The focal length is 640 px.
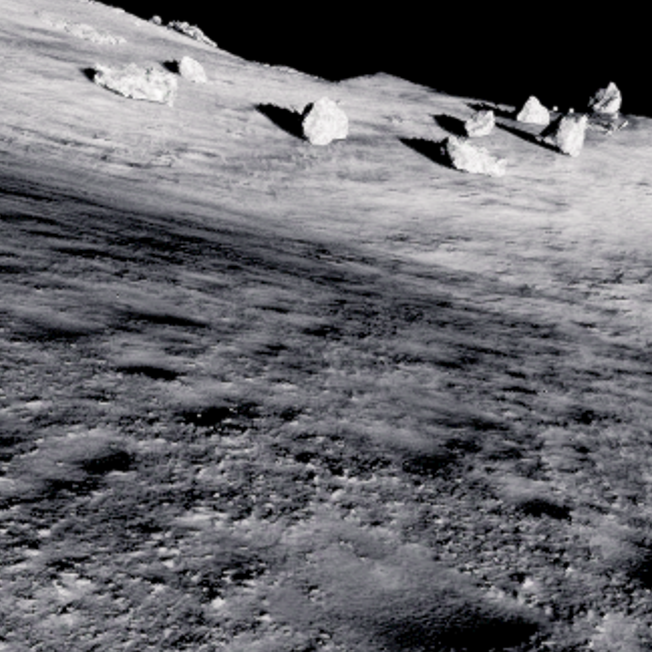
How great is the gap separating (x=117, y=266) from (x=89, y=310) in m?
2.64

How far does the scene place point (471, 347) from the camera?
11.7 metres

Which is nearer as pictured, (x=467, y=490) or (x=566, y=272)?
(x=467, y=490)

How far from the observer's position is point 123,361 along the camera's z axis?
667 centimetres

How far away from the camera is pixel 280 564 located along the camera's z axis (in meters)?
4.01

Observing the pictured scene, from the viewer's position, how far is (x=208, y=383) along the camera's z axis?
6.71 m

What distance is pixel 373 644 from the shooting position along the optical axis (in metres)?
3.49

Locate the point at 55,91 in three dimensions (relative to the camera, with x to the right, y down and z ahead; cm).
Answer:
(-1194, -1018, 3039)

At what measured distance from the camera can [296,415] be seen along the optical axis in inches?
256

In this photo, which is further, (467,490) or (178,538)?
(467,490)

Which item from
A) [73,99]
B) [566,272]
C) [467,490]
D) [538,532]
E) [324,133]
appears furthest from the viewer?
[324,133]

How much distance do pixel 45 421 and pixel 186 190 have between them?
18862 millimetres

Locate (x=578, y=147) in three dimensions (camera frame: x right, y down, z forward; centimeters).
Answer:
(1616, -1115, 4224)

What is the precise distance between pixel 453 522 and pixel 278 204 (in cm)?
1974

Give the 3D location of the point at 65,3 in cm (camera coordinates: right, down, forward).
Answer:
(-1859, -2279, 4995)

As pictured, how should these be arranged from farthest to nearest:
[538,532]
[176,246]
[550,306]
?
[550,306] > [176,246] > [538,532]

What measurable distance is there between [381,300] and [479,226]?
48.3 feet

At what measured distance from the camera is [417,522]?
5.02m

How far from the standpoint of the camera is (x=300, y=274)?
14003mm

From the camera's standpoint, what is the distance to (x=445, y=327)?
12.8m

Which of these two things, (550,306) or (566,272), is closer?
(550,306)

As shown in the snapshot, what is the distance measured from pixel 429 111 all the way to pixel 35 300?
41617 mm

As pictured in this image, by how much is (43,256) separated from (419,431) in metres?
6.28
